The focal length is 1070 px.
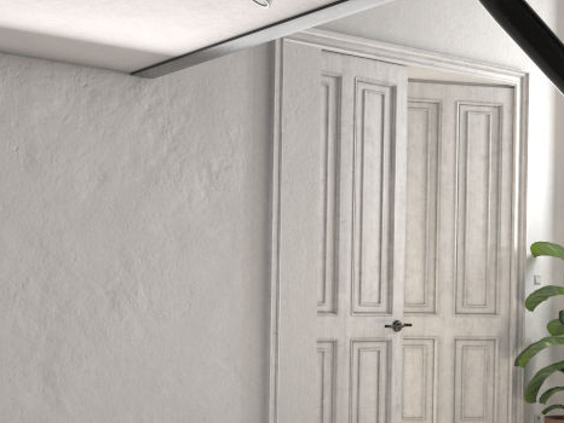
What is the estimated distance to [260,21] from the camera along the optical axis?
5146 mm

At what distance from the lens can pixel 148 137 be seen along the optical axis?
6398 millimetres

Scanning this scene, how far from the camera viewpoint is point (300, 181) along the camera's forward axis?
7.04m

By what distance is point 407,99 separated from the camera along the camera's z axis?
766cm

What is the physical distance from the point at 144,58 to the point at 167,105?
0.57m

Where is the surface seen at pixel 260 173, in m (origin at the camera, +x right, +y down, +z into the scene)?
(-0.13, -0.24, 6.85)

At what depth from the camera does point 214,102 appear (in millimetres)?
6684

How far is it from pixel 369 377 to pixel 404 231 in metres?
1.06

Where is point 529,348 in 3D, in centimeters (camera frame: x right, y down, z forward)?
(182, 101, 782)

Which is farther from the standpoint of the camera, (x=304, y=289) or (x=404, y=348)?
(x=404, y=348)

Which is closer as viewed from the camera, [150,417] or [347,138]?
[150,417]

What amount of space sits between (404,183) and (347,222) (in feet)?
1.96

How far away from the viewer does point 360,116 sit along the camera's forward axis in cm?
742

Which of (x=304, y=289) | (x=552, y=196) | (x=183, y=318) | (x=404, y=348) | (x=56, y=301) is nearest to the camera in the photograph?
(x=56, y=301)

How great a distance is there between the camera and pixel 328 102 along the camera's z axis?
7.25m

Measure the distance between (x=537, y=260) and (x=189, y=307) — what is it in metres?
3.16

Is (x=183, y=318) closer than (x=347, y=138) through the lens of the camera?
Yes

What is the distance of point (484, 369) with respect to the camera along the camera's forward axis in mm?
8088

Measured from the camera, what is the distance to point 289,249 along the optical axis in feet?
22.8

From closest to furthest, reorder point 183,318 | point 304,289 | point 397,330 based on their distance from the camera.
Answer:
point 183,318
point 304,289
point 397,330

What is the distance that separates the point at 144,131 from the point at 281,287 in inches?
53.2

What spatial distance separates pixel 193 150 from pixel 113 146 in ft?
1.76

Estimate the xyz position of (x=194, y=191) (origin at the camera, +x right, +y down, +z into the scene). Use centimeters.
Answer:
(-53, -12, 656)
